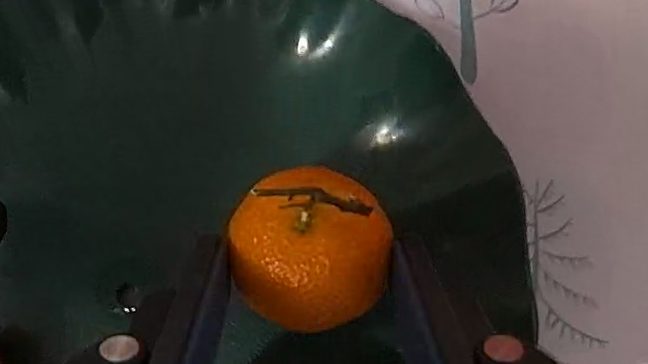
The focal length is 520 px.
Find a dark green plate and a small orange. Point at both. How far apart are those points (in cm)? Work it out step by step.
Dark green plate: pixel (119, 101), depth ≈ 17.7 cm
Small orange: pixel (309, 236), depth ≈ 10.8 cm
Offset across the image ≈ 7.4 cm
Depth offset = 17.7 − 10.8 = 6.9 cm
Straight-line distance = √(offset across the image² + depth offset²) = √(7.4² + 6.9²) = 10.1 cm
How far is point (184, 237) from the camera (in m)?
0.159
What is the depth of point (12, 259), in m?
0.160
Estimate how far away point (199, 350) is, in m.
0.084
